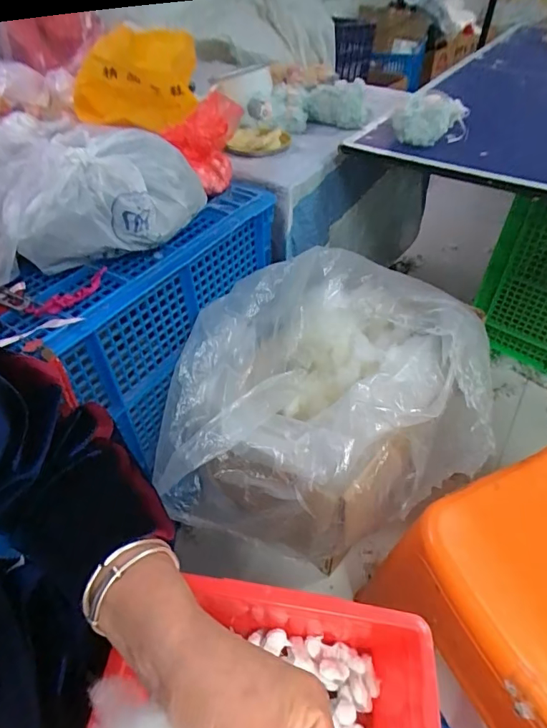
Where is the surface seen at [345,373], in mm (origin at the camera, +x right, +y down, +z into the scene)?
(130, 17, 811)

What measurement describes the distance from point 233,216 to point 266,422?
0.315m

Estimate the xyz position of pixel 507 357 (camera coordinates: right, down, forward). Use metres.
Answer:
(0.613, -0.016, 1.176)

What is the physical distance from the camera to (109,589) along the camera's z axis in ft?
0.923

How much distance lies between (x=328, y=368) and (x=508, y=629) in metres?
0.465

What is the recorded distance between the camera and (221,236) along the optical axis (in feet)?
2.207

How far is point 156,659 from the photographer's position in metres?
0.244

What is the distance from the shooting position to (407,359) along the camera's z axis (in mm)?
736

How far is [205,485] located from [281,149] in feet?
2.013

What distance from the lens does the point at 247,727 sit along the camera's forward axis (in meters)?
0.216

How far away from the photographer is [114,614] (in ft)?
0.916

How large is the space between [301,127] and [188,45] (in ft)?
0.912

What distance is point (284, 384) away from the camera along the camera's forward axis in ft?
2.312

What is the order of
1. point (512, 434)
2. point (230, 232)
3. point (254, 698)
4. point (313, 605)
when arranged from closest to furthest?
point (254, 698)
point (313, 605)
point (230, 232)
point (512, 434)

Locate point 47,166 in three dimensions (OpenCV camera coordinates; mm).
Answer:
(-255, -223, 509)

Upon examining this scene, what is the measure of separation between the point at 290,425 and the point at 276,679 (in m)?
0.453

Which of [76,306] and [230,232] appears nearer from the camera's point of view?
[76,306]

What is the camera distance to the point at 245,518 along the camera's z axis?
65.4cm

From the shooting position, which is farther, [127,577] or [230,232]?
[230,232]

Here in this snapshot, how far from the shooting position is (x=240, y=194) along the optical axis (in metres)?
0.710

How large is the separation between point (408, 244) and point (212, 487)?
3.824ft

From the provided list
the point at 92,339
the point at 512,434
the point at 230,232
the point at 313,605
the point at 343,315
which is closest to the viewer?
the point at 313,605

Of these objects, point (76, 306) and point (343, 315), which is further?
point (343, 315)
